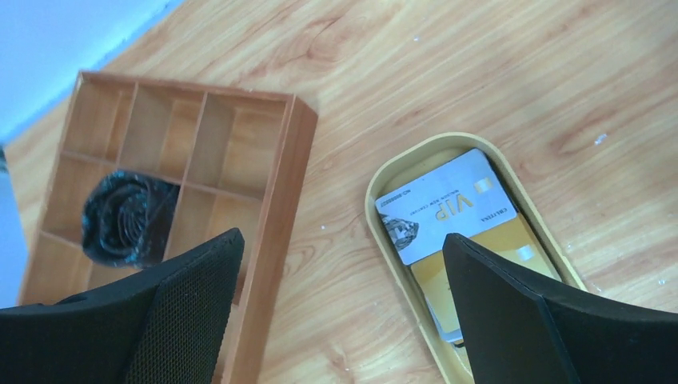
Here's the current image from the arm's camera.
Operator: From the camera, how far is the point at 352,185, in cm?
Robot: 30.3
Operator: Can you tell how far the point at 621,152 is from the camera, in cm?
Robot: 24.2
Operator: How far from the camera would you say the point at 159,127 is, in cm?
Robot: 35.6
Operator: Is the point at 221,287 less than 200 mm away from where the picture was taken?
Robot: Yes
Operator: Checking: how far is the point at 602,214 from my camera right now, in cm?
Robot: 24.2
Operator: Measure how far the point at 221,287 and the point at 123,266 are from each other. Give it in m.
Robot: 0.216
